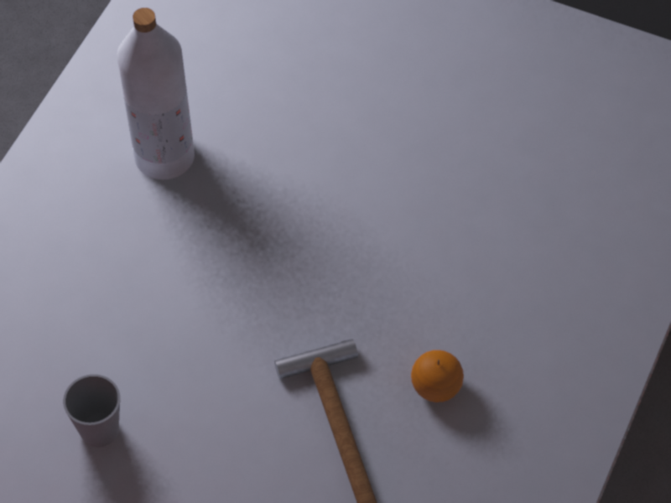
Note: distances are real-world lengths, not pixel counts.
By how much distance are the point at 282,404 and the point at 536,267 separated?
41.2 centimetres

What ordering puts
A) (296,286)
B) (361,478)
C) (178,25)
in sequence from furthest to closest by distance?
(178,25)
(296,286)
(361,478)

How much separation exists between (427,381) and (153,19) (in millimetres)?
594

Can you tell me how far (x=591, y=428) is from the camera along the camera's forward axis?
2373 mm

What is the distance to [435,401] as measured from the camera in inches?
93.40

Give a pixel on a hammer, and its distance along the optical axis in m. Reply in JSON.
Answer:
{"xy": [333, 406], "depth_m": 2.365}

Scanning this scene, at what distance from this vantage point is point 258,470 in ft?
7.69

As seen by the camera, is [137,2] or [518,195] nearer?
[518,195]

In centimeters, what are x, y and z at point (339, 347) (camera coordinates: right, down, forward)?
(0.5, 12.9, 241.2)

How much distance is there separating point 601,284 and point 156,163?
2.138 feet

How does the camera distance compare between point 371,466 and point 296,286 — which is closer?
point 371,466

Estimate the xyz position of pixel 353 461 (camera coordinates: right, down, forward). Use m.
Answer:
(0.023, 0.271, 2.322)

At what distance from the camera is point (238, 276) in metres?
2.50

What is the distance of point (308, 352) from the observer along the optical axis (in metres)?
2.41

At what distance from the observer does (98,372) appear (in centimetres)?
242.4

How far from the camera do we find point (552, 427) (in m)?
2.37

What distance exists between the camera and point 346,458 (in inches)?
91.58

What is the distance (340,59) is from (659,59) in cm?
48.1
